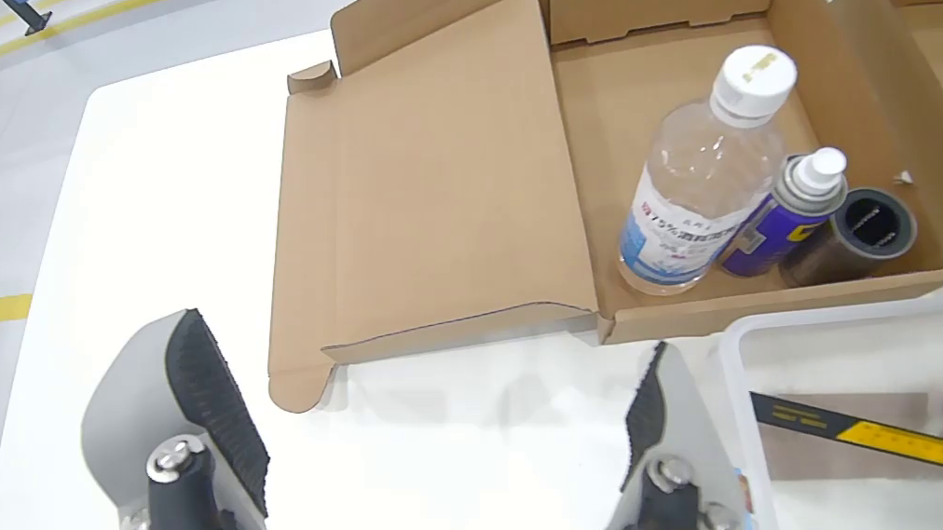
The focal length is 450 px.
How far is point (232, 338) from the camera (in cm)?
40.7
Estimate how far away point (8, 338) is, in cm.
141.4
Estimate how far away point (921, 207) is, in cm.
26.8
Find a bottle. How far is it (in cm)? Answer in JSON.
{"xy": [717, 152], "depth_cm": 21.2}
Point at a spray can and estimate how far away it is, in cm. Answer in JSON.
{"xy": [809, 190], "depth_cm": 24.5}
